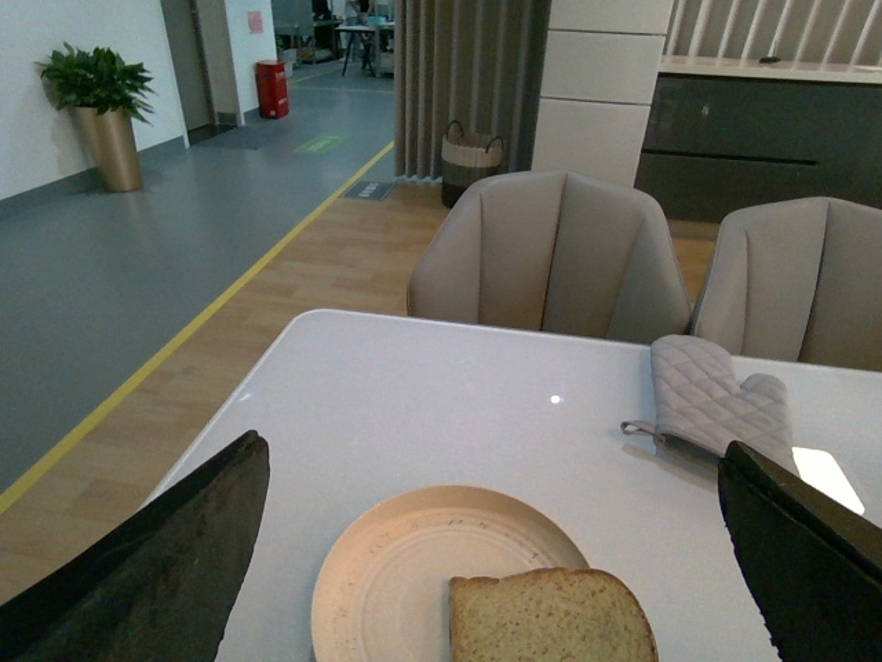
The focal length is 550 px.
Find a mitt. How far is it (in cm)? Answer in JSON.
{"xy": [710, 400], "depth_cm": 64.5}
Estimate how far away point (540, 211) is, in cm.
89.8
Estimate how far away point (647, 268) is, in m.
0.87
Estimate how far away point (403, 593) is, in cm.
44.8
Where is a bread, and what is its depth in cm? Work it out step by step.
Location: (551, 618)
Opposite edges: (449, 615), (645, 615)
Apparent size = 645 - 449 = 196 px
Real size ≈ 13.9 cm
Depth = focal length · real size / apparent size = 550 · 13.9 / 196 = 39.0 cm
